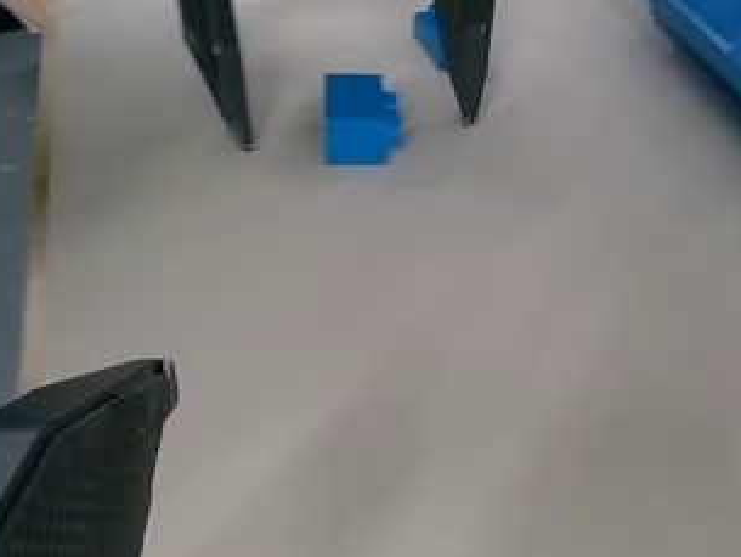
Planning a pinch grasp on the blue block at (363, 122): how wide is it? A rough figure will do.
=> 2 cm
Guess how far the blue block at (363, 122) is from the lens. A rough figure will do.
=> I'd say 29 cm.
